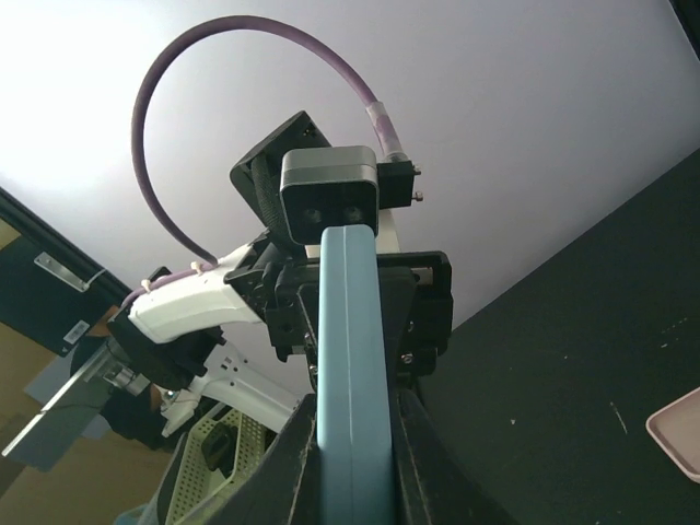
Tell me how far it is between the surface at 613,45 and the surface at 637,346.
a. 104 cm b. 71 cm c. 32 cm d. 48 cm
d. 48 cm
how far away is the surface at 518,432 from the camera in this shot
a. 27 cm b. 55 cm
b. 55 cm
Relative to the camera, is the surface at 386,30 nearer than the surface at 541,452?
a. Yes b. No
b. No
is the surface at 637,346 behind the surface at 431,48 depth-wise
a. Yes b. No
b. No
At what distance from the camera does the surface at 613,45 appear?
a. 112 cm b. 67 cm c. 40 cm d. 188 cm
b. 67 cm
